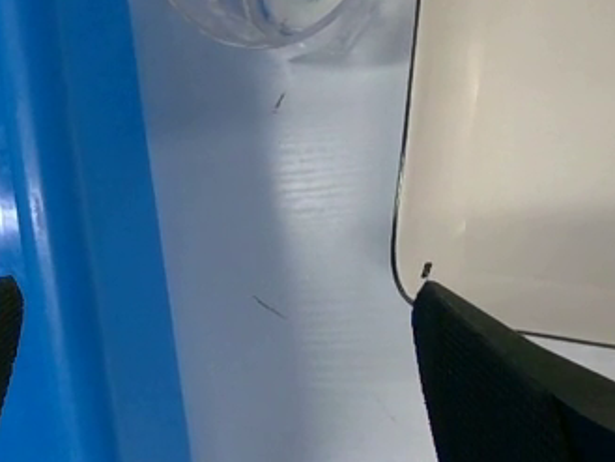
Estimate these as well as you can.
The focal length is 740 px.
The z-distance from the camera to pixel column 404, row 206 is 333mm.
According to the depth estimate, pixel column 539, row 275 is 325mm from the camera.
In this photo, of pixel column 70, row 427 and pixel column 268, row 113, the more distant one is pixel column 268, row 113.
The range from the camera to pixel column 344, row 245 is 340mm.
